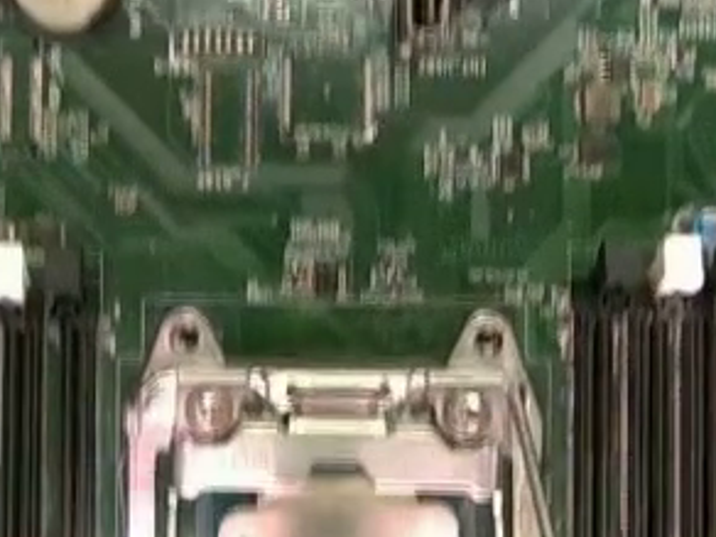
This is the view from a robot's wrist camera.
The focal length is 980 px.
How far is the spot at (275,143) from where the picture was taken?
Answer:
18.0 centimetres
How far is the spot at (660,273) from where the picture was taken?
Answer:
17.0 centimetres
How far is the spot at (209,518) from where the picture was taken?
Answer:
17.3 centimetres
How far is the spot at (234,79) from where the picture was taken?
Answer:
17.9 centimetres
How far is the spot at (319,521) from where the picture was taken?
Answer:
17.3 centimetres
